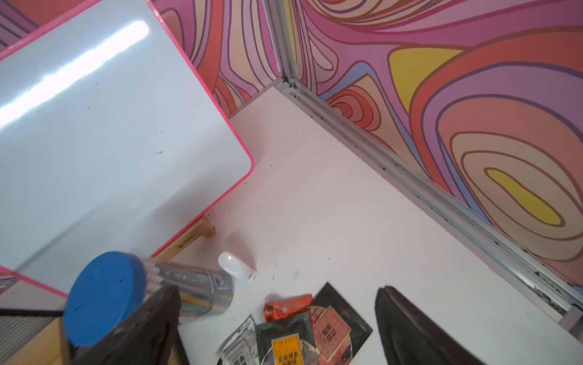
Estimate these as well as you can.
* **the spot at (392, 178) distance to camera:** 38.4 cm
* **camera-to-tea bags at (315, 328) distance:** 29.8 cm
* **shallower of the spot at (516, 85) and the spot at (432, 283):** the spot at (516, 85)
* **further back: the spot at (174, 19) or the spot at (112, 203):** the spot at (174, 19)
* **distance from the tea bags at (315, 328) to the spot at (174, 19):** 55.7 cm
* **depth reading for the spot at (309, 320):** 30.1 cm
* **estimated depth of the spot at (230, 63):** 49.0 cm
